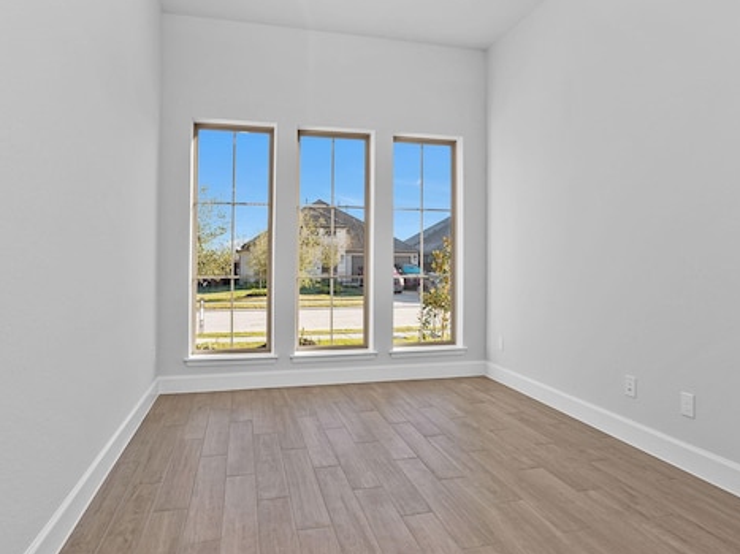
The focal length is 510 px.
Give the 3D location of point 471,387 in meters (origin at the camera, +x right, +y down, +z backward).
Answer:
(0.84, 0.91, -4.24)

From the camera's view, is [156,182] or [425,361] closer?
[156,182]

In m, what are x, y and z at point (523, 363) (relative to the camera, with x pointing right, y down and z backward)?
(1.22, 0.69, -4.06)

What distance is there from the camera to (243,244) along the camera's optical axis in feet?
14.1

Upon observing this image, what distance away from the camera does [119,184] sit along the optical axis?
273cm

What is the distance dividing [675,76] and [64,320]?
3.09 meters

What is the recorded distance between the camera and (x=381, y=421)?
10.9ft

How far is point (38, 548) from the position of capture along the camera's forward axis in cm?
170

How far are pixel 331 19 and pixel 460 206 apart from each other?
6.20ft

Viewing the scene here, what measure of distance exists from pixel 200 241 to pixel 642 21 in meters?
3.45

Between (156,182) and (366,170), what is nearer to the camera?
(156,182)

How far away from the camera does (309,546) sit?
6.19 ft

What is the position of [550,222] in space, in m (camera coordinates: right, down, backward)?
(1.32, -0.40, -3.71)

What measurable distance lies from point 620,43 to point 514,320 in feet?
6.99

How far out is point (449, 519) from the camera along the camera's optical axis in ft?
6.78

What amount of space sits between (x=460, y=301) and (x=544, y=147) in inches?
60.5

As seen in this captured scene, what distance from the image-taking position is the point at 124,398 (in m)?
2.90

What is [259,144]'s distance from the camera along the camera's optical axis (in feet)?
14.2

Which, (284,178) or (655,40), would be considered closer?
(655,40)

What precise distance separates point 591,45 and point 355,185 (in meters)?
2.10

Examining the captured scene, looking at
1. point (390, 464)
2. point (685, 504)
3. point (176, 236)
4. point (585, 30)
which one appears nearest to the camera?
point (685, 504)

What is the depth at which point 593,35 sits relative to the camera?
3.27 m

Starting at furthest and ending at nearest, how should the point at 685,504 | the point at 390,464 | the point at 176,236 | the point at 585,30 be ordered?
the point at 176,236
the point at 585,30
the point at 390,464
the point at 685,504
